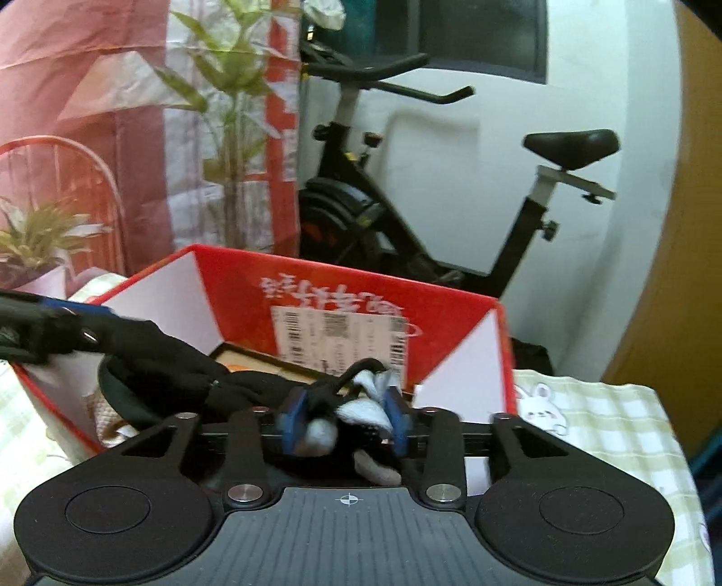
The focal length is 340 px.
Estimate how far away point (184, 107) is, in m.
0.542
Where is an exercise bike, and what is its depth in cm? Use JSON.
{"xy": [352, 224], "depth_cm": 95.7}
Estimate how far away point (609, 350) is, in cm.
57.5
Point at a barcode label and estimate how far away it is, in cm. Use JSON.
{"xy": [321, 341], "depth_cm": 31.8}
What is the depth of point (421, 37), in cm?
93.0
